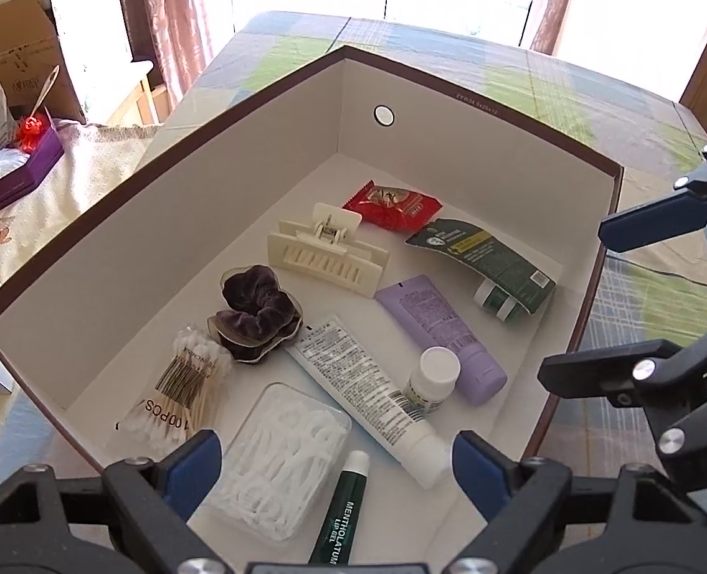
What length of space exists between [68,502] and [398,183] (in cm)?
39.3

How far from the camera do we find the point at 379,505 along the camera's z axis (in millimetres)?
252

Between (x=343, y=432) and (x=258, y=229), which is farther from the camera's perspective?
(x=258, y=229)

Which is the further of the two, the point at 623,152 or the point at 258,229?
the point at 623,152

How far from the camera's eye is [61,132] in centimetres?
90.5

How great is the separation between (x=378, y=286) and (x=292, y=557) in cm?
20.4

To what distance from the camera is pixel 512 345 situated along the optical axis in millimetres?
330

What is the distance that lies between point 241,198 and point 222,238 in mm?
34

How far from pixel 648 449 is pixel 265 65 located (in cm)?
59.8

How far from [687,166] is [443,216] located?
446mm

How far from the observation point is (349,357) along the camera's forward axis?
303mm

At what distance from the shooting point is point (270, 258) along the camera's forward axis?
351 millimetres

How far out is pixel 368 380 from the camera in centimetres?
28.6

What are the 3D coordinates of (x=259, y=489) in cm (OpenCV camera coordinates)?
(-5.1, 11.0, 23.2)

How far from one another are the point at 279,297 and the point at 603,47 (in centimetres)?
120.5

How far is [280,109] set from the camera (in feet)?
1.083

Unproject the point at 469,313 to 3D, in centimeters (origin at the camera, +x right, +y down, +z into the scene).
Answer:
(8.8, 1.9, 34.3)

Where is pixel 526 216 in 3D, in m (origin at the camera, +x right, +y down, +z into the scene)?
(0.149, -0.063, 0.378)

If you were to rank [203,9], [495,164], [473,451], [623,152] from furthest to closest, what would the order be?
1. [203,9]
2. [623,152]
3. [495,164]
4. [473,451]

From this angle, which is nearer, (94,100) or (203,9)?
(94,100)

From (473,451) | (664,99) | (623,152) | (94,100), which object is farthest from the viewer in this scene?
(94,100)

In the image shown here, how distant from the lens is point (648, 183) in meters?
0.491

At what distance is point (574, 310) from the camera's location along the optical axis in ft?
0.764
